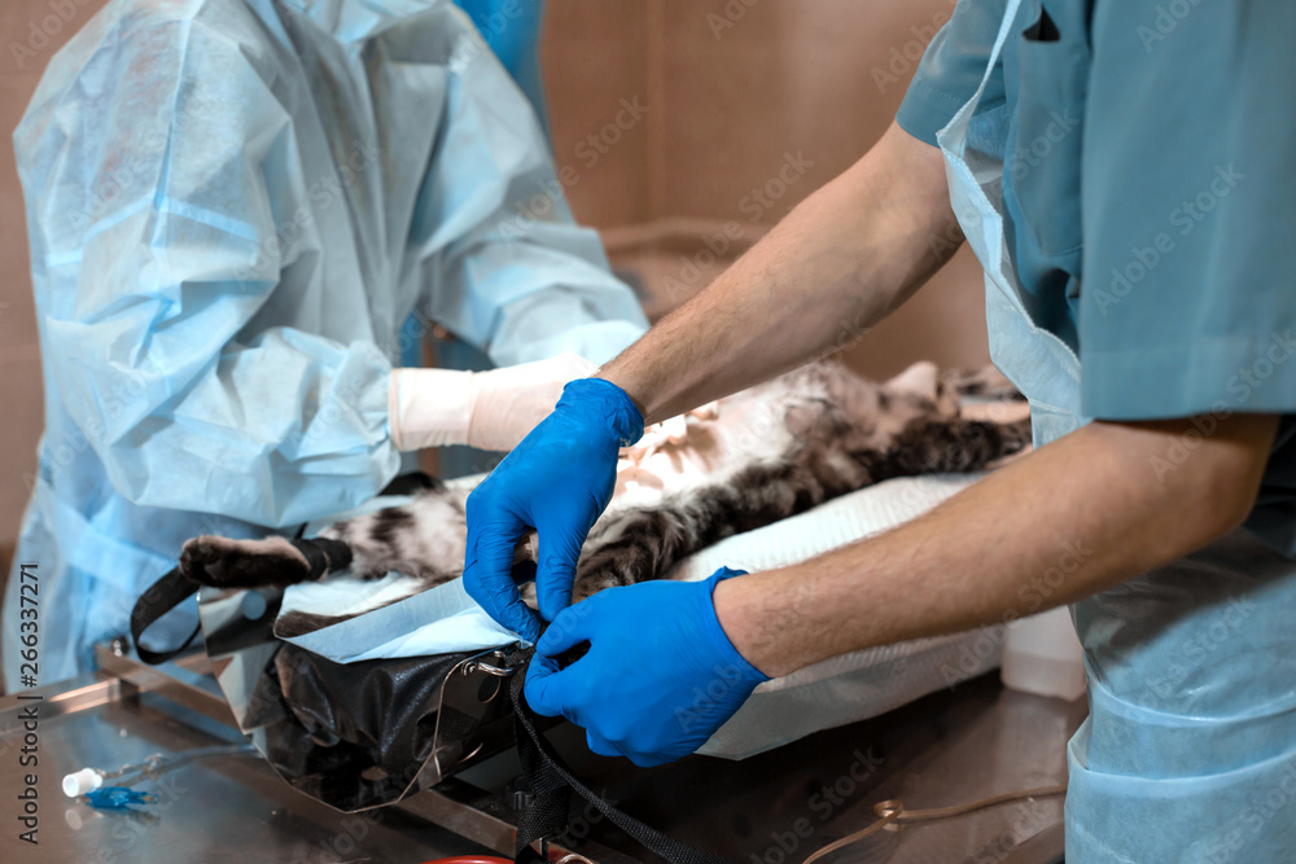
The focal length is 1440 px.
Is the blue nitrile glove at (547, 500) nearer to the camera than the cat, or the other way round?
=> The blue nitrile glove.
